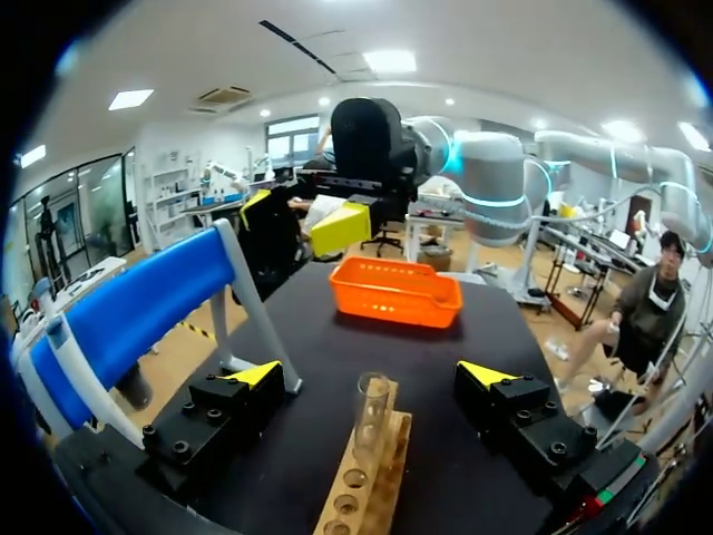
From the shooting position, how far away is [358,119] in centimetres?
18.5

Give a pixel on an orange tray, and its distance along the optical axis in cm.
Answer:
(396,292), 47.9 cm

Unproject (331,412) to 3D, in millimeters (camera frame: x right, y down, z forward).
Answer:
(-55, 203, 314)

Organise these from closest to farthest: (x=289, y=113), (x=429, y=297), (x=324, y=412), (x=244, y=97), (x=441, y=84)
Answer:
(x=324, y=412)
(x=429, y=297)
(x=441, y=84)
(x=244, y=97)
(x=289, y=113)

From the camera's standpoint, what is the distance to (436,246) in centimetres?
247.2

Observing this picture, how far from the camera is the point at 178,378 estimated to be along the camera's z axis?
1061 mm

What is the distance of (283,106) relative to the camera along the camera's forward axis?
364.5 cm

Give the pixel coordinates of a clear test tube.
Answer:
(370, 416)

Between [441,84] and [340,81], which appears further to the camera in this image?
[340,81]

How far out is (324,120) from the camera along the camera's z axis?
463.5 centimetres

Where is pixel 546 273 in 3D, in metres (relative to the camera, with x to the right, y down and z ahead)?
(2.647, -0.074, 2.780)

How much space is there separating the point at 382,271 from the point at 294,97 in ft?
14.204

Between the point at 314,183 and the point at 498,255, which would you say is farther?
the point at 498,255

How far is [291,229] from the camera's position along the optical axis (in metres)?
1.105

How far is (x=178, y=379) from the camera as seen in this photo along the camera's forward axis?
105.4cm

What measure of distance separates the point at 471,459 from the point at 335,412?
21.4 cm

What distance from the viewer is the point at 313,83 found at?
2.791 m

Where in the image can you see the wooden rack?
(362, 490)

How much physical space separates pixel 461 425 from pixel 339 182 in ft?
1.209

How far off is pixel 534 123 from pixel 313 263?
5.073m
